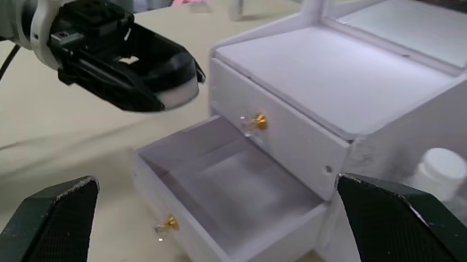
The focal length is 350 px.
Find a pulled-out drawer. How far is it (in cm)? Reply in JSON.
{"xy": [246, 219], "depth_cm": 31.2}
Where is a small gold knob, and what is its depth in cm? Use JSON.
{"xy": [170, 225], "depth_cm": 28.1}
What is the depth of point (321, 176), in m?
0.24
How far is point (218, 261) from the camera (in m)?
0.24
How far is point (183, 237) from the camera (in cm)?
27.8
